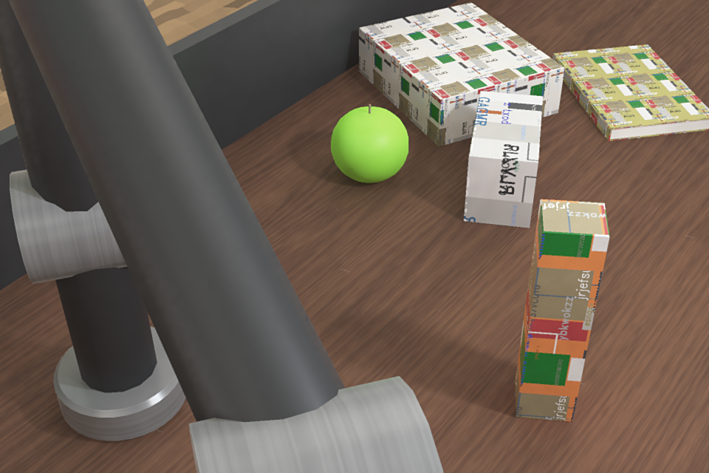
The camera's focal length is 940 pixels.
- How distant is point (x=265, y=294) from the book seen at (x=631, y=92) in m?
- 0.864 metres.
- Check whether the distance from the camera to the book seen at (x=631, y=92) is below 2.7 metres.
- Yep.
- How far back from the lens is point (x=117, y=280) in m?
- 0.673 metres.
